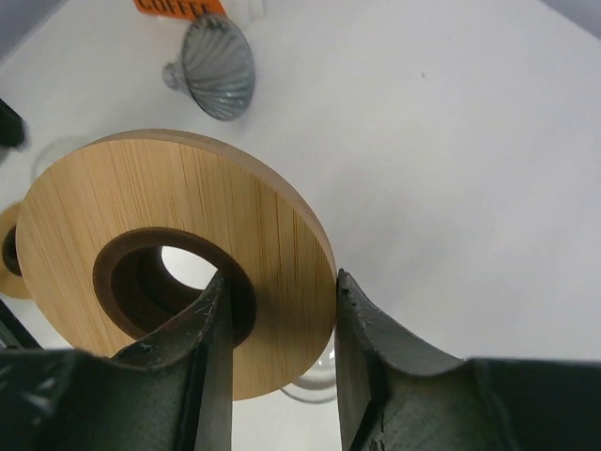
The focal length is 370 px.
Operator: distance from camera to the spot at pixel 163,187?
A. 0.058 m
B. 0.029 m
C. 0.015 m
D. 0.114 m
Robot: D.
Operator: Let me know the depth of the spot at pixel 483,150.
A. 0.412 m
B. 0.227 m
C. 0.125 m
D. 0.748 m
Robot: A.
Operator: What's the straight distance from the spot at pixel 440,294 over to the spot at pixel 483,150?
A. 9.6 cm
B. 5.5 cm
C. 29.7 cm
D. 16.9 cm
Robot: D.
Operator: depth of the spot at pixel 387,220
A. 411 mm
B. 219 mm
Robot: A.
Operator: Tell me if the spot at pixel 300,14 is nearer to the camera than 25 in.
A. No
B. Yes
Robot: B.
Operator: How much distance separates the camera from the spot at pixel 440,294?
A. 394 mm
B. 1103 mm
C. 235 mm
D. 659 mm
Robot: A.
